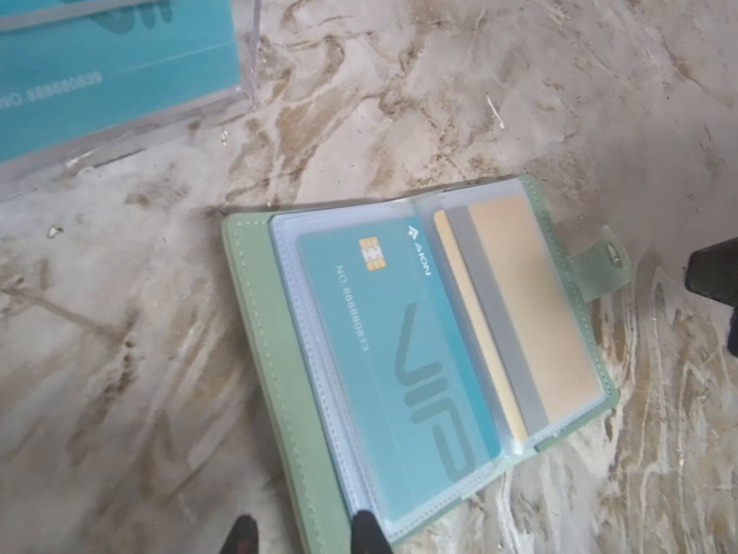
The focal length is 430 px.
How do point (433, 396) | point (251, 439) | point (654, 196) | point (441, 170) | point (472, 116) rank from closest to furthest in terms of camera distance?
point (251, 439) → point (433, 396) → point (441, 170) → point (472, 116) → point (654, 196)

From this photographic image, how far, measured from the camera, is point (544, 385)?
180 millimetres

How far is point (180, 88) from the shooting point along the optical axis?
0.134 m

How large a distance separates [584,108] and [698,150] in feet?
0.362

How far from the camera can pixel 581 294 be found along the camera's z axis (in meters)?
0.219

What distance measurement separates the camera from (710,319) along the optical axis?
10.91 inches

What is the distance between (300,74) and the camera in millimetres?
177

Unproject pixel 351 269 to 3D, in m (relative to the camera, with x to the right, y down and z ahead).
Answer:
(-0.007, -0.002, 0.147)

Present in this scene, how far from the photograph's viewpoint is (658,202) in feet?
0.940

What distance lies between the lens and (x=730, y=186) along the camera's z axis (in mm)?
340

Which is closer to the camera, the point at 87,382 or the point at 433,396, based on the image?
the point at 87,382

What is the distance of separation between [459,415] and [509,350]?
36 mm

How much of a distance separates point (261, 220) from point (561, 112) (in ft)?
0.658

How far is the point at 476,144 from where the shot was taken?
0.721 feet

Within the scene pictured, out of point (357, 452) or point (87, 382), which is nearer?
point (87, 382)

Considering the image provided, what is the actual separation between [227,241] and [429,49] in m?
0.150

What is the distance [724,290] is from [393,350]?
13.6 centimetres

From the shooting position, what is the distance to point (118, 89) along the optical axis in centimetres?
12.0

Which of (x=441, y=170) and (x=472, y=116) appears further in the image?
(x=472, y=116)

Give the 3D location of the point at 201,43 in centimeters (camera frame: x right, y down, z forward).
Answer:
(-5.4, -6.9, 13.3)

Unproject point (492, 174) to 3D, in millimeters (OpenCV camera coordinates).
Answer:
(56, -45, 219)

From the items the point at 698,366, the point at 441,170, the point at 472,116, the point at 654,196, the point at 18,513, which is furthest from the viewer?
the point at 654,196
